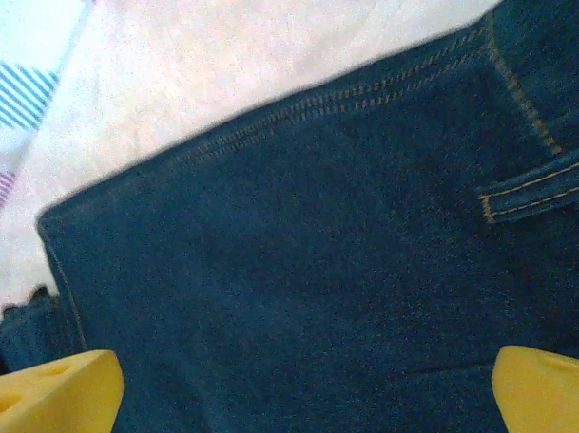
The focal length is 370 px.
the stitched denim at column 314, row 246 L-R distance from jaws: 0.005 meters right.
